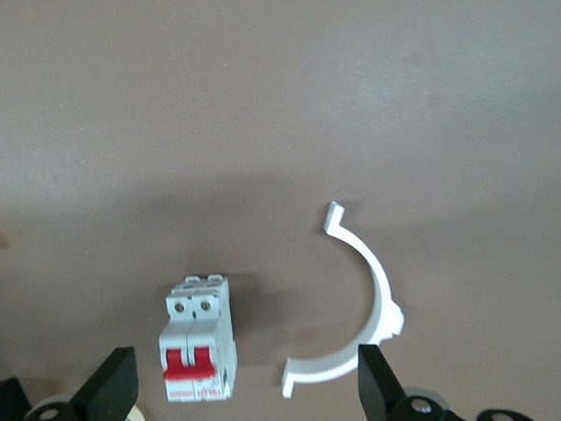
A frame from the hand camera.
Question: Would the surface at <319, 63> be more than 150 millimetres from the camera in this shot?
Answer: Yes.

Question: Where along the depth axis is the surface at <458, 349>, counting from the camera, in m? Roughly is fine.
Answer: It's roughly 0.30 metres from the lens.

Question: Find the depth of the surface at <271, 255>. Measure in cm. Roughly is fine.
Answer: Approximately 29 centimetres.

